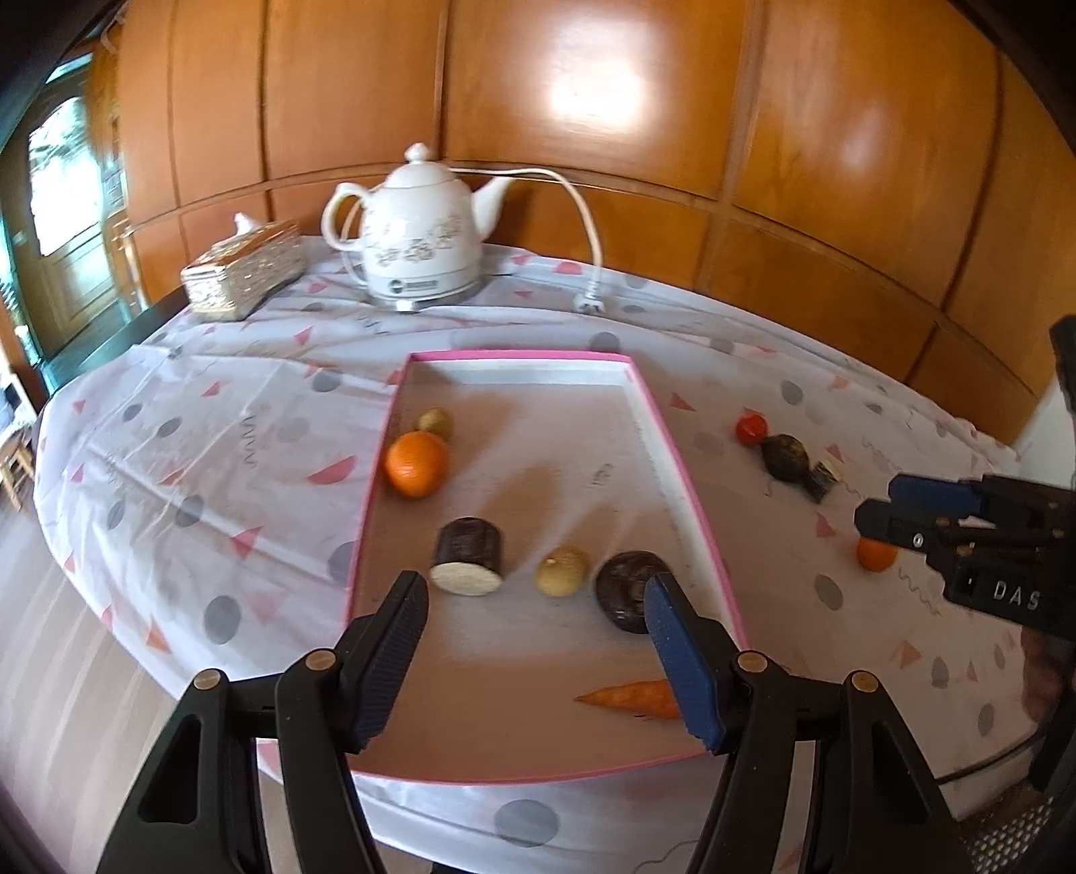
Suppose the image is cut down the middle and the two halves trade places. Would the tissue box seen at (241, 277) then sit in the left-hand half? no
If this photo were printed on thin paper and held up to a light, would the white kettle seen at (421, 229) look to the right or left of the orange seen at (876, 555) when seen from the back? right
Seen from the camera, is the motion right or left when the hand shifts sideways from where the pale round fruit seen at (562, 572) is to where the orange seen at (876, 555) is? right
